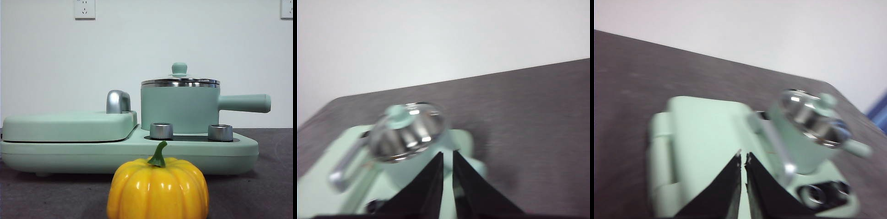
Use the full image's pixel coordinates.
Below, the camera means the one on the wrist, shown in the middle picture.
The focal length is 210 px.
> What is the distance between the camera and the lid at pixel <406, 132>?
0.378 meters
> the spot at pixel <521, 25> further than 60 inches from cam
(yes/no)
No
